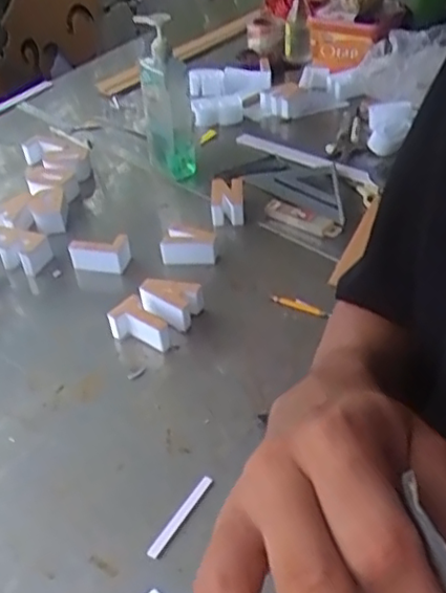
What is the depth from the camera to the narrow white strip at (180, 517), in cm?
71.0
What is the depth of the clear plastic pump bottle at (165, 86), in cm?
113.9
